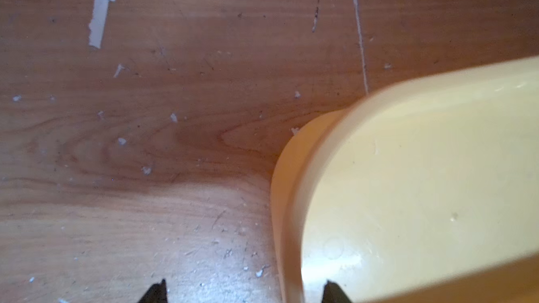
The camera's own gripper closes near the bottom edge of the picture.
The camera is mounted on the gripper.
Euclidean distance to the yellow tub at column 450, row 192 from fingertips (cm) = 14.1
